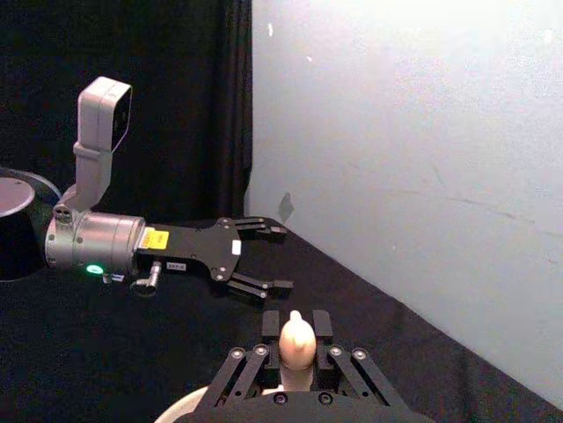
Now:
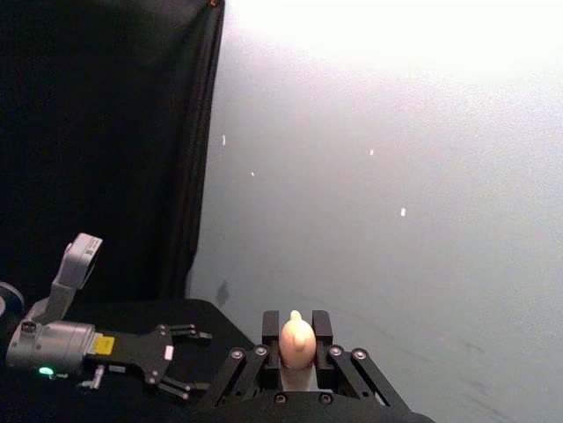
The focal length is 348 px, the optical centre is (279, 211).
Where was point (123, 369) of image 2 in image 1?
[184, 267]
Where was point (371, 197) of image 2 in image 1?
[491, 34]
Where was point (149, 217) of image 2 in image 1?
[197, 131]
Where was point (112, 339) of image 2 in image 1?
[166, 234]
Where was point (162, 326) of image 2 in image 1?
[224, 219]
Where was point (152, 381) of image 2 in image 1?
[220, 277]
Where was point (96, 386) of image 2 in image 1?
[153, 284]
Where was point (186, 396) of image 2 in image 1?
[264, 294]
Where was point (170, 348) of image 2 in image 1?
[237, 243]
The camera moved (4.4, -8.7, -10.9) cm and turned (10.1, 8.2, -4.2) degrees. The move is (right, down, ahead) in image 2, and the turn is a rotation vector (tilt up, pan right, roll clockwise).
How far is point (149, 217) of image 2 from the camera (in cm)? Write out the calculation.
Match in image 1: (197, 131)
Lens distortion: small
Without the rotation = (197, 131) rotated by (-10.1, -8.2, 4.2) degrees = (149, 184)
Shift in y = 184 − 217 = -33 px
Pixels from centre = 184 − 211 = -27 px
Depth = (focal length × move down − pixels from centre × move ahead) / shift = (348 × (-8.7) − (-27) × (-10.9)) / (-33) = (-3027.6 − 294.3) / (-33) = -3321.9 / (-33) = 100.7 cm
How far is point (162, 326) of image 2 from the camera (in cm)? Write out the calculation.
Match in image 1: (224, 219)
Lens distortion: small
Without the rotation = (224, 219) rotated by (-10.1, -8.2, 4.2) degrees = (167, 276)
Shift in y = 276 − 326 = -50 px
Pixels from centre = 276 − 211 = 65 px
Depth = (focal length × move down − pixels from centre × move ahead) / shift = (348 × (-8.7) − 65 × (-10.9)) / (-50) = (-3027.6 − (-708.5)) / (-50) = -2319.1 / (-50) = 46.4 cm
